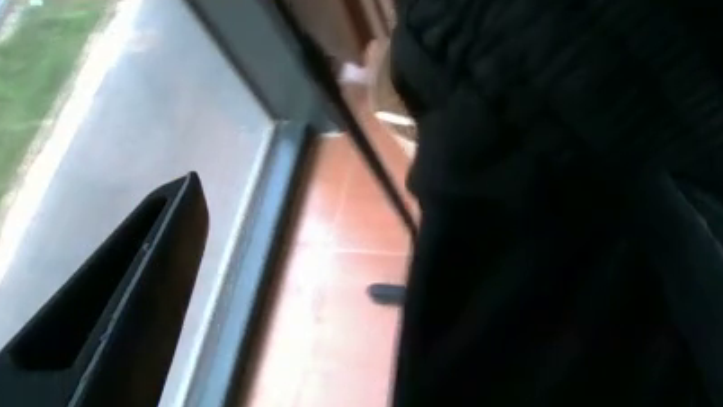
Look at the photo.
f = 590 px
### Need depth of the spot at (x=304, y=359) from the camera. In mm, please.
I'd say 1295 mm.

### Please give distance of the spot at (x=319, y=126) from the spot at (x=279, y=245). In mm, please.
Just about 350 mm.

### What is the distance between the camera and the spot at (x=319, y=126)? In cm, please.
Estimated at 159.0 cm.

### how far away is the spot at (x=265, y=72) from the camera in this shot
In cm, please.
Depth: 141.4 cm.

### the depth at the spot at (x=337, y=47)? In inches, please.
Its depth is about 61.1 in.

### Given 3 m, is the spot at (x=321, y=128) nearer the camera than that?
Yep.

